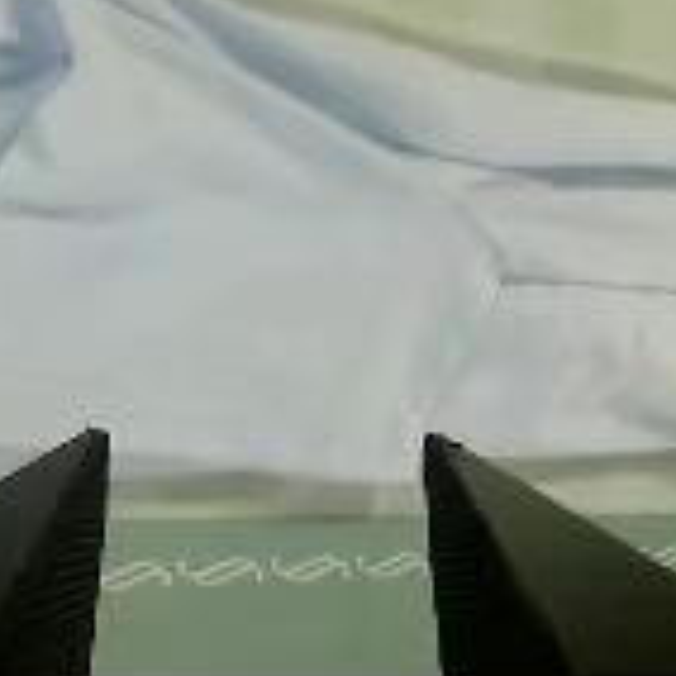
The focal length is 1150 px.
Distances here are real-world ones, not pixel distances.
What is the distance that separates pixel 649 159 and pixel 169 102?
0.22 metres

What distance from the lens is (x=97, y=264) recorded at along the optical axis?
36.7 centimetres

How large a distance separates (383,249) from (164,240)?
8.6 cm

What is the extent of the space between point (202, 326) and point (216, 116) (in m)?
0.07

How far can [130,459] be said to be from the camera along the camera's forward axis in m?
0.37

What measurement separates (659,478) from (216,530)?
0.20 metres

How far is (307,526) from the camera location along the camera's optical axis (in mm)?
402

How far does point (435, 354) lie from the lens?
0.43 m

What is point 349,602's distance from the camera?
408mm

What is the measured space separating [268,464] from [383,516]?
51mm

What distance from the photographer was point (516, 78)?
455 millimetres

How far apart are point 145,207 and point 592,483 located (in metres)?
0.22

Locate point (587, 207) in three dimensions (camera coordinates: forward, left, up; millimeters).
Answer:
(473, -102, 54)

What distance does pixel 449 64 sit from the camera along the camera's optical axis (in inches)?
17.30

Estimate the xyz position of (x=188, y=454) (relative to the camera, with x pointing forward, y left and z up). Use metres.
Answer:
(0.380, 0.050, -0.039)

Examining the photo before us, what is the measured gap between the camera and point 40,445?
356 mm

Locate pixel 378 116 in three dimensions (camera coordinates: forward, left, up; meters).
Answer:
(0.422, -0.015, 0.082)

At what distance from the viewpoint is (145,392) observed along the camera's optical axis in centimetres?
37.3
